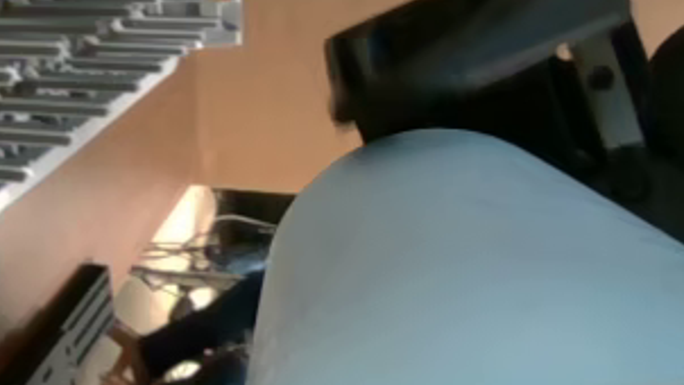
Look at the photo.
<question>Distance from the spot at pixel [171, 53] to the spot at pixel [3, 161]? (in inches) Roughly is fine.</question>
<answer>9 inches</answer>
<question>Can you tell how far the spot at pixel [3, 161] is from the camera? (in inches) Roughly is fine.</question>
<answer>16 inches</answer>
<question>Tell me how far into the scene the spot at pixel [171, 53] sits, measured from the camera. (in inches) Roughly is fine.</question>
<answer>24 inches</answer>
<question>How far away from the viewer does the spot at pixel [406, 318] sit? (in inches) Roughly is fine.</question>
<answer>3 inches</answer>
<question>Tell me how far into the scene the spot at pixel [610, 103] sits, measured from the camera. (in inches) Roughly is fine.</question>
<answer>7 inches</answer>
<question>Depth of the spot at pixel [191, 137] from the viewer? (in inches) Roughly is fine.</question>
<answer>38 inches</answer>
<question>Looking at this photo, what's the depth of the spot at pixel [1, 232]? (in inches) Roughly is fine.</question>
<answer>20 inches</answer>
